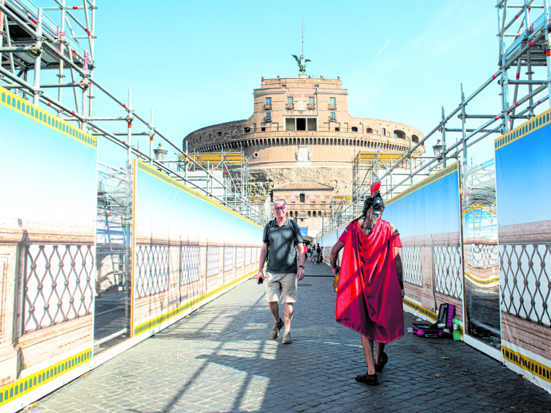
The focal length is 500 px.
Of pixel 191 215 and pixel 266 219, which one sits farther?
pixel 266 219

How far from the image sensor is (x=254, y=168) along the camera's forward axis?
241 ft

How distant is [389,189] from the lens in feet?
52.2

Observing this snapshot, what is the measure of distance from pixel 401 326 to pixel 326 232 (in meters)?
39.2

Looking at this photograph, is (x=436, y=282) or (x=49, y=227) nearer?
(x=49, y=227)

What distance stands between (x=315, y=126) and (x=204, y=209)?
65707mm

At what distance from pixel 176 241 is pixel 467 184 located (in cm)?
468

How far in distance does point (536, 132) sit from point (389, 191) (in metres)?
11.5

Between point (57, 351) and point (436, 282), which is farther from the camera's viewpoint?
point (436, 282)

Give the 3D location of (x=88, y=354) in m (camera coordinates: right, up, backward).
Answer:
(-1.81, -1.43, -4.98)

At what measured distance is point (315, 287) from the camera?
14414 mm

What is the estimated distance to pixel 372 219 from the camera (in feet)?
15.4

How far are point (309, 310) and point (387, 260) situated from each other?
4.97 meters

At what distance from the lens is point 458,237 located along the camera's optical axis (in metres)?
6.39

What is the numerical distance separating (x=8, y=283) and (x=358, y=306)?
2.84 m

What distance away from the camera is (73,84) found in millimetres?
6238

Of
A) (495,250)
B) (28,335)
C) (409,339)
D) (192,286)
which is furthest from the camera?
(192,286)

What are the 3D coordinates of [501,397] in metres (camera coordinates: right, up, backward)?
(1.75, -1.48, -3.78)

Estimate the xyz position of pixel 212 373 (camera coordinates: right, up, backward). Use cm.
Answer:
(-58, -155, -472)

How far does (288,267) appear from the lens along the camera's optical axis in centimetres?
637

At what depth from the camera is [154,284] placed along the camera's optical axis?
7.05 metres

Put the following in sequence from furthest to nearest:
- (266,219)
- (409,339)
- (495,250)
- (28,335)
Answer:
1. (266,219)
2. (409,339)
3. (495,250)
4. (28,335)

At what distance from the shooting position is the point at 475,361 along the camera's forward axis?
16.5ft
